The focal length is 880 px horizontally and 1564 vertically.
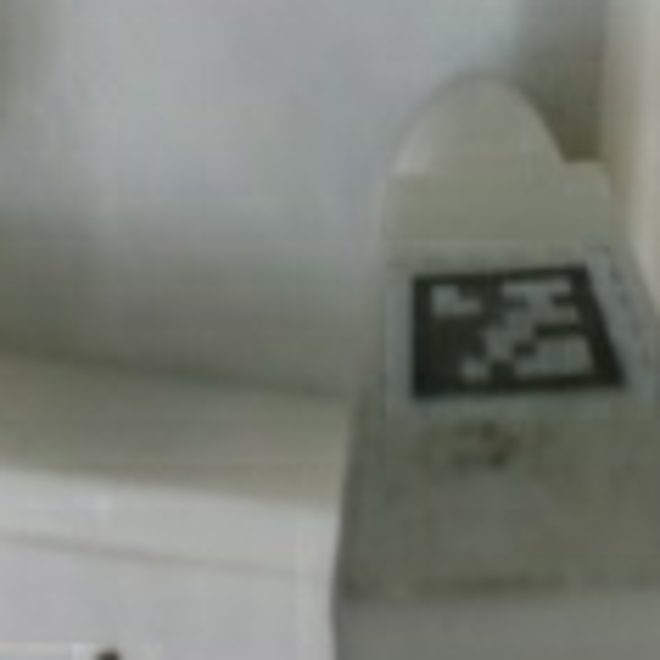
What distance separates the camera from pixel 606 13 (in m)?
0.145

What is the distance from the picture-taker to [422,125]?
151mm

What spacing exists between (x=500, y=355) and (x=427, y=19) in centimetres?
7.0

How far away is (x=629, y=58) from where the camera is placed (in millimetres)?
129

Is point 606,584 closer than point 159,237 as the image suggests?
Yes

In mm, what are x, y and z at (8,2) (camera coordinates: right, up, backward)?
(-54, 31, -156)

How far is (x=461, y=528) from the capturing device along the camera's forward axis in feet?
0.222

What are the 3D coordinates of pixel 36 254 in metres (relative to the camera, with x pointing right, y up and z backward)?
(-0.051, 0.008, -0.164)

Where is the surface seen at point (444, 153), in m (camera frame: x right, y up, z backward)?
(0.019, 0.017, -0.145)

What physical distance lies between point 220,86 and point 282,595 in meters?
0.050

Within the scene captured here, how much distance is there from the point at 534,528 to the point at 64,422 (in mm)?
99

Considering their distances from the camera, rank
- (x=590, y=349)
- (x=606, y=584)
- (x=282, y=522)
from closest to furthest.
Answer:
(x=606, y=584), (x=590, y=349), (x=282, y=522)

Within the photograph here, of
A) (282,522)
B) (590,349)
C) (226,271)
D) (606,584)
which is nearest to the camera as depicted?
(606,584)

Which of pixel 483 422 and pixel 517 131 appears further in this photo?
pixel 517 131

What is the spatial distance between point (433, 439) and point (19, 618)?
92 millimetres

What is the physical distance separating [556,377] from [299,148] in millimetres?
81

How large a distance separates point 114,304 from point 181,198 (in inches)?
0.66

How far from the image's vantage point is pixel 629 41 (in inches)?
5.08

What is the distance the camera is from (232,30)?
15.3cm

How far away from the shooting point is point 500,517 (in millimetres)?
68

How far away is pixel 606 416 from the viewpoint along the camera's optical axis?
0.076m

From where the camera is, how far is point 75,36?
0.511 ft
